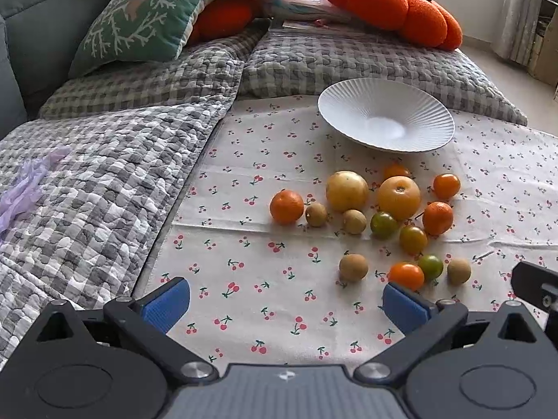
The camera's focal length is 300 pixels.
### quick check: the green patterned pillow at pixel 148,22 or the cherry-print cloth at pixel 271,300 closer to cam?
cherry-print cloth

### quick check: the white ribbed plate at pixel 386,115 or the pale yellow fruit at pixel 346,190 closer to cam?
pale yellow fruit

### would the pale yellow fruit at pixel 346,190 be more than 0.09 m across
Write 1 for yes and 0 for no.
0

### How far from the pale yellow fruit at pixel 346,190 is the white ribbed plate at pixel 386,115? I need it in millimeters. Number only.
217

